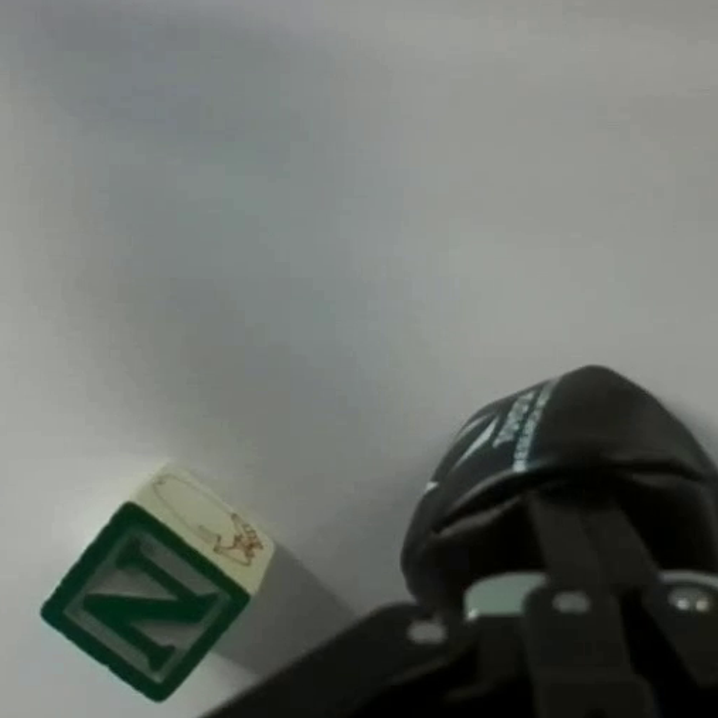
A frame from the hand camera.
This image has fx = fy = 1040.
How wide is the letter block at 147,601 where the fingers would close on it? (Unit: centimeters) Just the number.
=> 2.9
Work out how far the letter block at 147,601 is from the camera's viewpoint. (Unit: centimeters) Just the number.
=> 18.9
